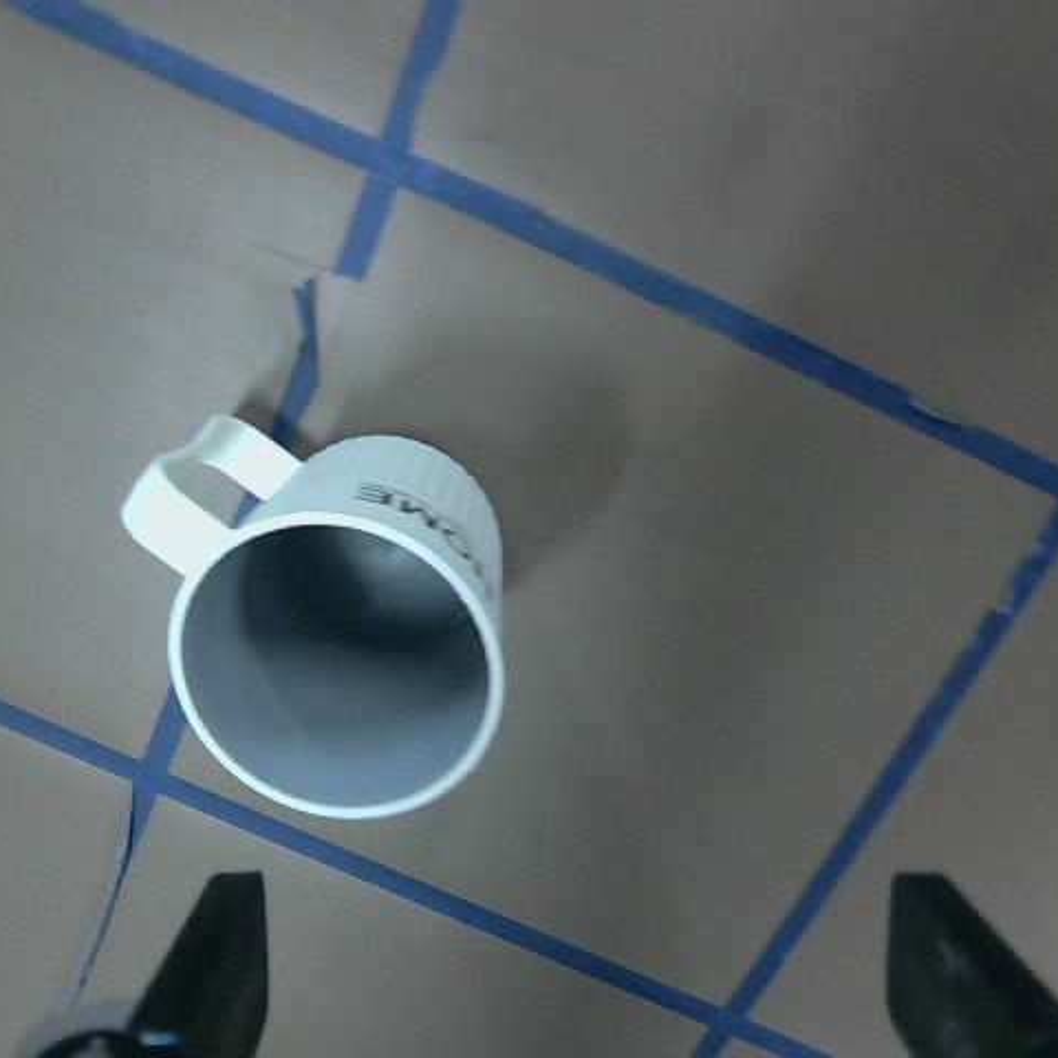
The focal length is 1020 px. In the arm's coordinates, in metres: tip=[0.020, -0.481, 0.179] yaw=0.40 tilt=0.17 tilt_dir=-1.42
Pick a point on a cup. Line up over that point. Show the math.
Cup: pixel (336, 655)
Spot straight below the gripper: (555, 543)
Gap right in the image ≈ -0.072 m
Gap up in the image ≈ -0.032 m
Image right, in the arm's axes = (cos(yaw), sin(yaw)) = (cos(0.40), sin(0.40)) = (0.921, 0.389)
Image up, in the arm's axes = (-sin(yaw), cos(yaw)) = (-0.389, 0.921)
Move = gap right × image right + gap up × image up = -0.072 × (0.921, 0.389) + (-0.032) × (-0.389, 0.921) = (-0.054, -0.057) m
New position = tip + move = (0.020, -0.481) + (-0.054, -0.057) = (-0.034, -0.538) m
Length of the move = √((-0.054)² + (-0.057)²) = 0.079 m
Lined up before moving (within 0.02 m)? 0.079 ≥ 0.02, so no
